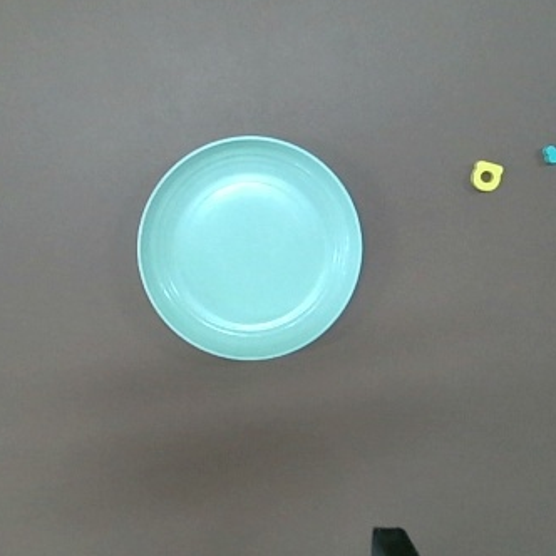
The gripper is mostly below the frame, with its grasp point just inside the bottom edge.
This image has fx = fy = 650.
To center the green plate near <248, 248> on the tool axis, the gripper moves 33mm right and 69mm up.
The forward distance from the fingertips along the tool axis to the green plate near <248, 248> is 434mm.
